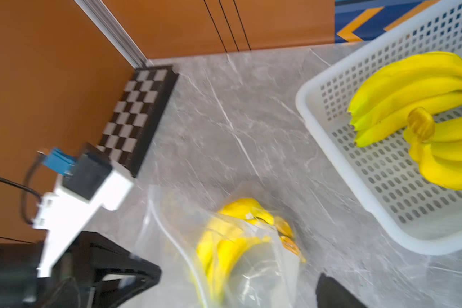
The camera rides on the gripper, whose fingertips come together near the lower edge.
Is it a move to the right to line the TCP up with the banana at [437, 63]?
yes
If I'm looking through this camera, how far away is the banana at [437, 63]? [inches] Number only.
13.1
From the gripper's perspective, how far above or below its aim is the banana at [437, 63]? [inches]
up 1.6
